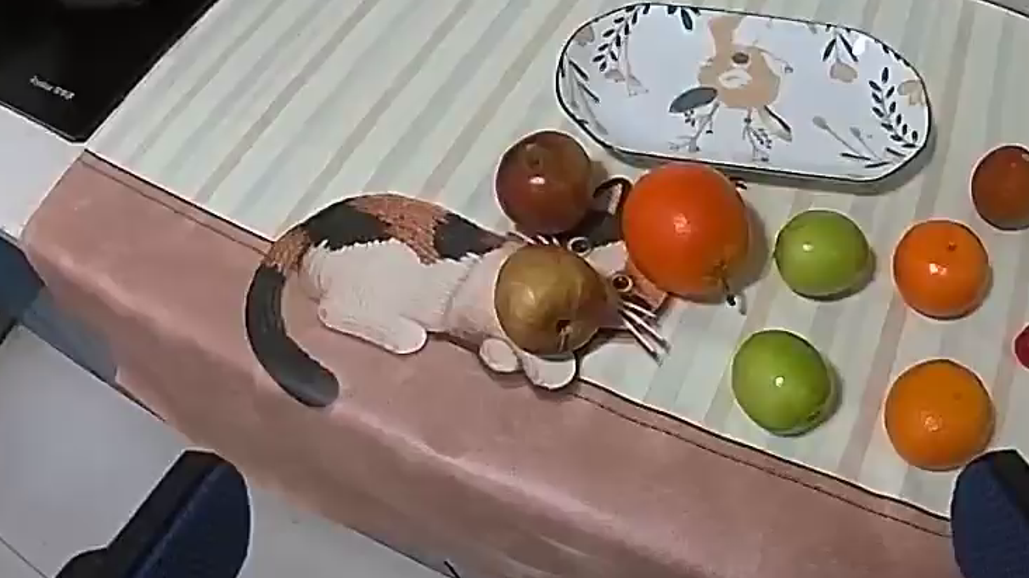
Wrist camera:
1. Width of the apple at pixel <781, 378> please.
0.062 metres
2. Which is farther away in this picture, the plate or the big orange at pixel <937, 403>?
The plate
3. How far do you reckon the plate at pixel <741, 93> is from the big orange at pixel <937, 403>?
0.283 metres
